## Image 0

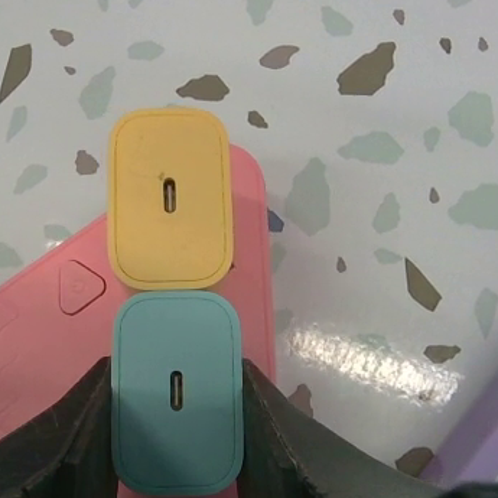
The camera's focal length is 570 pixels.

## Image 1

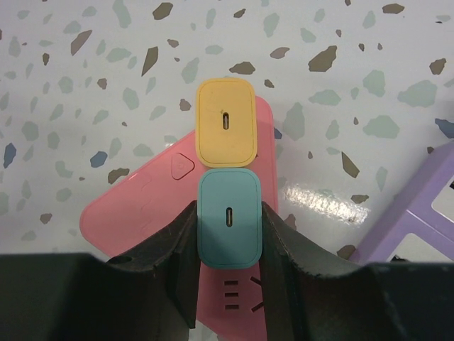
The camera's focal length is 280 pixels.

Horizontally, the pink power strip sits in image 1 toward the left.
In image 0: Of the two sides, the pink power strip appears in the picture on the left.
